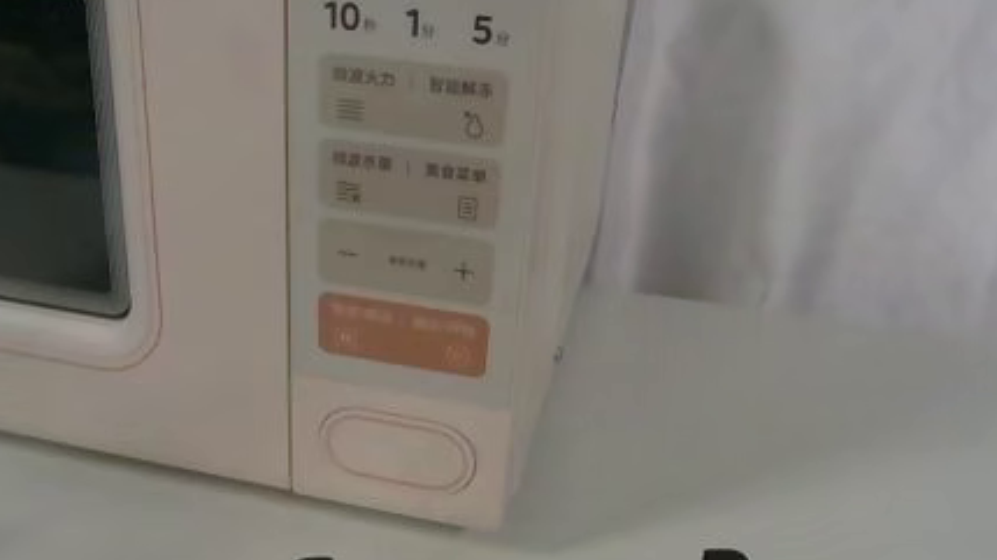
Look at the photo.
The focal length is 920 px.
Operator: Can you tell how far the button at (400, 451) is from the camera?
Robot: about 32.5 cm
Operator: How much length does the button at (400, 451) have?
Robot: about 5.6 cm
